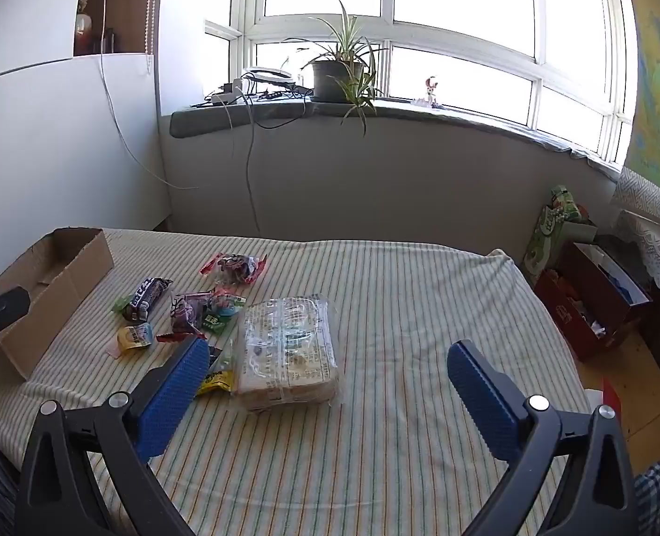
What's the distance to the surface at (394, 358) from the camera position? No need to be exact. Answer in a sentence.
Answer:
The distance between the lens and the surface at (394, 358) is 26 centimeters.
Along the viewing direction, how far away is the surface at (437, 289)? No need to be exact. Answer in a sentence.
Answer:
From the lens, the surface at (437, 289) is about 35 centimeters away.
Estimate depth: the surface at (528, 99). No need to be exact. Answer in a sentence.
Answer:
The depth of the surface at (528, 99) is 112 centimeters.
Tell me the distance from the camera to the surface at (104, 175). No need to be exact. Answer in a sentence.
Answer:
The image puts the surface at (104, 175) at a depth of 49 centimeters.
